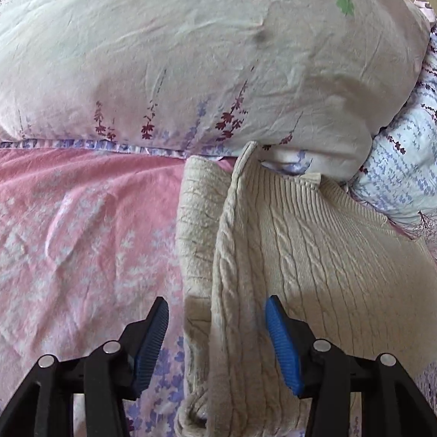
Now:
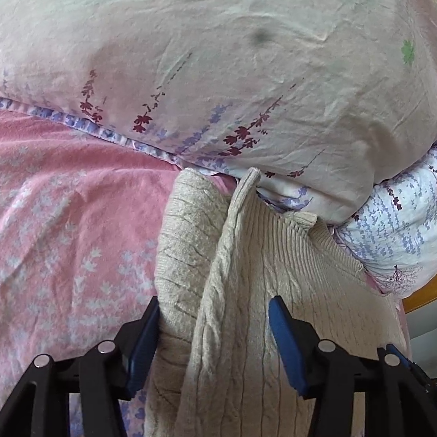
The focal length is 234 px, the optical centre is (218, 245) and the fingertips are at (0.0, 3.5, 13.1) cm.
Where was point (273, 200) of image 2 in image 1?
[278, 170]
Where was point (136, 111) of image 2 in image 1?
[140, 123]
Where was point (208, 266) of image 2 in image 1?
[217, 225]
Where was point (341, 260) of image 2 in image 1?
[363, 215]
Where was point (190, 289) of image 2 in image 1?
[204, 244]
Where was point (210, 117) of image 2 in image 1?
[198, 112]
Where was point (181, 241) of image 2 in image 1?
[194, 210]
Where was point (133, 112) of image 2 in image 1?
[138, 124]
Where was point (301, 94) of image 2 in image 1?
[262, 72]
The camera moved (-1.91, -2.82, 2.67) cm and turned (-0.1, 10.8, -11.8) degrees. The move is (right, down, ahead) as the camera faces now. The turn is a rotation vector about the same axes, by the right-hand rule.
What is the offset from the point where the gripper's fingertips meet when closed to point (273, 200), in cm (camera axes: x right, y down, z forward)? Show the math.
Match in image 1: (278, 170)
Lens distortion: too large to triangulate
Depth by eye ≈ 22.7 cm
Right of the camera ≈ 5.5 cm
Down from the camera ≈ -4.5 cm
From the fingertips = (right, down, depth) − fingertips = (5.5, -4.5, 22.7) − (0.0, 3.5, 13.1) = (5.5, -8.0, 9.6) cm
Between the fingers? no
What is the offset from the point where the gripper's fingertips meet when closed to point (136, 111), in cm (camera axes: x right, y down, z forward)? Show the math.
Match in image 1: (140, 123)
Lens distortion: too large to triangulate
Depth by eye ≈ 12.1 cm
Right of the camera ≈ -5.1 cm
Down from the camera ≈ -8.3 cm
From the fingertips = (right, down, depth) − fingertips = (-5.1, -8.3, 12.1) − (0.0, 3.5, 13.1) = (-5.1, -11.8, -1.0) cm
Between the fingers? no
